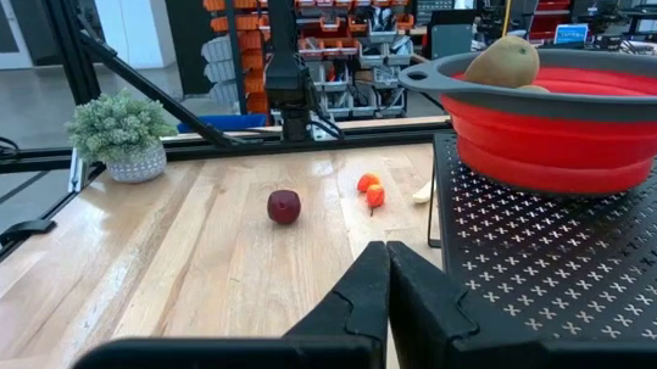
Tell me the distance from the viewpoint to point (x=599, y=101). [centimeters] 20.6 cm
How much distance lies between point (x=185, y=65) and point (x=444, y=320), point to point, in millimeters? 4395 mm
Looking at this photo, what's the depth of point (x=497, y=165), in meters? 0.276 m
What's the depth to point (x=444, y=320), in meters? 0.061 m
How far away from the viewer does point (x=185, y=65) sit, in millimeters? 4026 mm
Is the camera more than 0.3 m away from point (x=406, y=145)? yes
